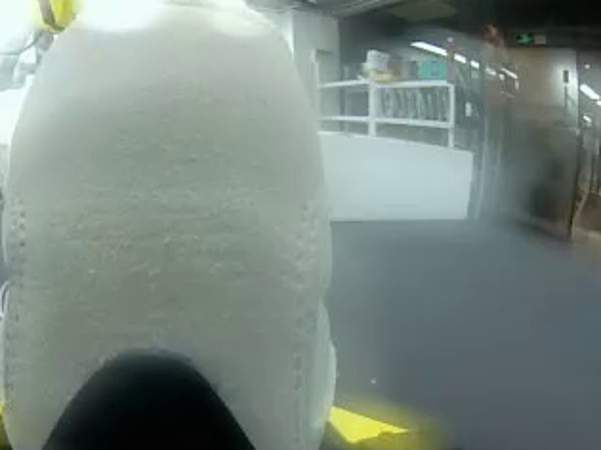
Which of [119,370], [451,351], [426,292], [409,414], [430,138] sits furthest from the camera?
[430,138]

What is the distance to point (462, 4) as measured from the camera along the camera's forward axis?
3777 millimetres

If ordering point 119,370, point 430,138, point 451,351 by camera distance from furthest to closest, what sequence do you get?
point 430,138 → point 451,351 → point 119,370

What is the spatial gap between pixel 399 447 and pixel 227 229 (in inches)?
2.44

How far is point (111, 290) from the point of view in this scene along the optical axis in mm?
57

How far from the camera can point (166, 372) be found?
2.18 inches

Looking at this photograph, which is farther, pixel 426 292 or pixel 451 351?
pixel 426 292

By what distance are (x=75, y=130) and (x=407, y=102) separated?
13.591 feet

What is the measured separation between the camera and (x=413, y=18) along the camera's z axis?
14.899ft

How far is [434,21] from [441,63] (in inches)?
56.62

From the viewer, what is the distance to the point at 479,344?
8.29 inches

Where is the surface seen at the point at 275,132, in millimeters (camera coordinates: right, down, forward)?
(-4, -17, 71)

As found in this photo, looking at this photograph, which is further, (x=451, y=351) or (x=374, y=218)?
(x=374, y=218)

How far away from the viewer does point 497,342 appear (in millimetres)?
214

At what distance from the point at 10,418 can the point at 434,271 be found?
320 mm

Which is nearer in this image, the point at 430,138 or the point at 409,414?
the point at 409,414

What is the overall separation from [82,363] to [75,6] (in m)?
0.144

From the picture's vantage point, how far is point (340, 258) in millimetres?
333

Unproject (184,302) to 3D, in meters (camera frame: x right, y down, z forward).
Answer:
(-0.018, 0.012, 0.060)

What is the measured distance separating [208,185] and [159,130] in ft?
0.040

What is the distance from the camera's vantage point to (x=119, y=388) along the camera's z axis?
2.08 inches

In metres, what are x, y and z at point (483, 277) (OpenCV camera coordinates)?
(0.164, 0.039, 0.326)

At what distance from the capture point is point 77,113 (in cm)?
5.8
